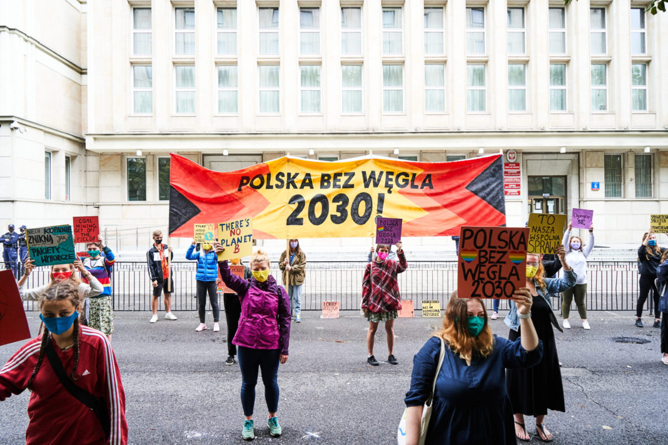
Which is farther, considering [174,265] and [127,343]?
[174,265]

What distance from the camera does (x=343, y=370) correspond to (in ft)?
22.1

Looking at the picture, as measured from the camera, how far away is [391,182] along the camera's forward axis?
24.8 feet

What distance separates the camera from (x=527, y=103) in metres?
24.0

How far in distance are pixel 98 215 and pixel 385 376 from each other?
21.8 meters

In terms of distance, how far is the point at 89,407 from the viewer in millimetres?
2670

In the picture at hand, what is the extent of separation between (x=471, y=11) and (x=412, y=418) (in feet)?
83.3

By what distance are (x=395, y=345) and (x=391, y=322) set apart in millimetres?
1323

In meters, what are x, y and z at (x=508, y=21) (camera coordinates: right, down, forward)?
(9.10, -10.51, 24.09)

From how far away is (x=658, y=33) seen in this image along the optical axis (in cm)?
2366

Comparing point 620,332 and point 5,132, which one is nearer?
point 620,332

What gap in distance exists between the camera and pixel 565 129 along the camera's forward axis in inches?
925

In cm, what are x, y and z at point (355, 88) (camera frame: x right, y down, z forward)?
(111, -693, 2381)

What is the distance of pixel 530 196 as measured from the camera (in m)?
24.9

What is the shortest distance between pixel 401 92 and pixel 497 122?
510 centimetres

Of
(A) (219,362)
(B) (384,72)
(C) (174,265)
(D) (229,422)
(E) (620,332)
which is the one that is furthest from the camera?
(B) (384,72)

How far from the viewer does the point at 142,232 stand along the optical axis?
23.8 metres

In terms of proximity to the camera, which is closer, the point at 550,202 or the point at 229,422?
the point at 229,422

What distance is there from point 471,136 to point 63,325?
22.5 meters

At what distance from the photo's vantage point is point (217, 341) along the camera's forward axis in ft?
28.1

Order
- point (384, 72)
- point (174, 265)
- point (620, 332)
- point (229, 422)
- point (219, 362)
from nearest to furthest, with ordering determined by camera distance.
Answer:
point (229, 422) → point (219, 362) → point (620, 332) → point (174, 265) → point (384, 72)

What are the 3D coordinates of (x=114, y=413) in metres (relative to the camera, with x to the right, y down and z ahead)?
(-1.29, 1.12, 2.71)

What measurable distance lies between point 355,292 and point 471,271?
11237 mm
